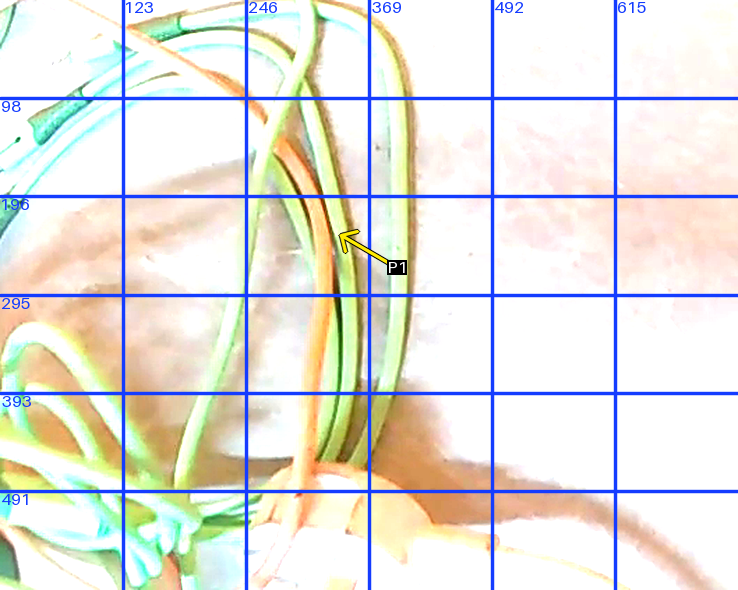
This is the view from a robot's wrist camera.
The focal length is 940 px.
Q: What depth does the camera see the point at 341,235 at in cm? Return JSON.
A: {"value_cm": 21.1}
